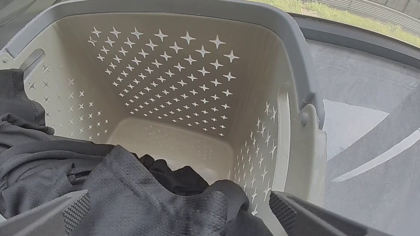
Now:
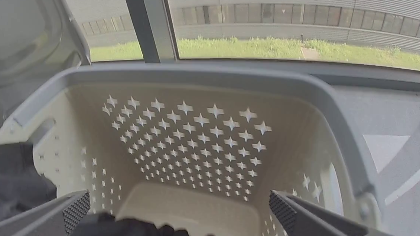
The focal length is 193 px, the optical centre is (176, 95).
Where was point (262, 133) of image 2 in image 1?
[231, 60]
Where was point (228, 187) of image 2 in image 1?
[204, 122]
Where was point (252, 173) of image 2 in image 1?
[225, 105]
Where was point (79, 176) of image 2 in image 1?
[67, 107]
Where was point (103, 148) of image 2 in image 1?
[90, 81]
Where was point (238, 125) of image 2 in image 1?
[209, 53]
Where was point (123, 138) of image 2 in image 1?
[108, 71]
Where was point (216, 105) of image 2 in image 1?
[189, 34]
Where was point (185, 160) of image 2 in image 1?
[165, 92]
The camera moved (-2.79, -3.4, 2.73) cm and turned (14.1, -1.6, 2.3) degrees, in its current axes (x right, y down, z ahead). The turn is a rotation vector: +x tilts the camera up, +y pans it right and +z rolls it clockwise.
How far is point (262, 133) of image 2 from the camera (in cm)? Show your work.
Match in image 1: (231, 60)
Lens distortion: too large to triangulate
Depth by eye ≈ 23.2 cm
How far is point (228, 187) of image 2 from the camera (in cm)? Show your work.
Match in image 1: (204, 122)
Lens distortion: too large to triangulate
Depth by eye ≈ 37.0 cm
